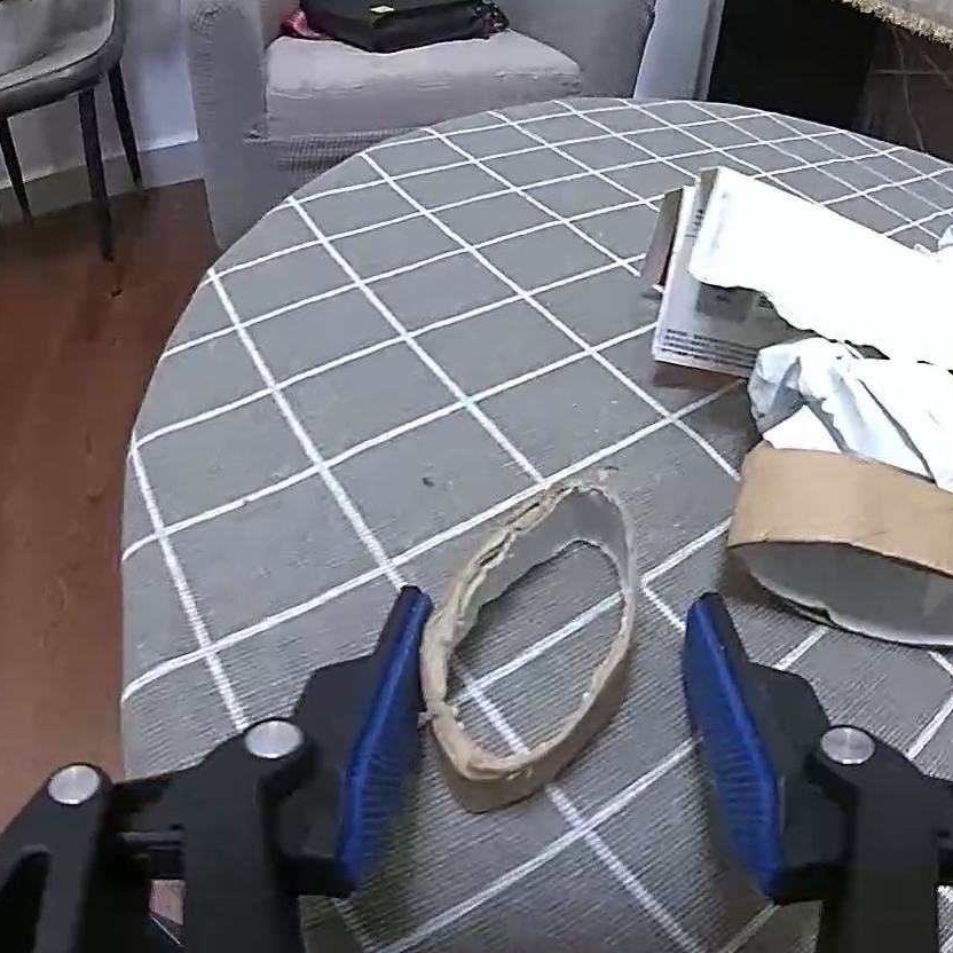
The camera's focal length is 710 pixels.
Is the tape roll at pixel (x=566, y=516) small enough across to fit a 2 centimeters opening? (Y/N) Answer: N
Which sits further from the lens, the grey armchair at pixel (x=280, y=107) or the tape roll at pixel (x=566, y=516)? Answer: the grey armchair
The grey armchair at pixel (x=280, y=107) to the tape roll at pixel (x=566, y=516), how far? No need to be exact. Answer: 37 inches
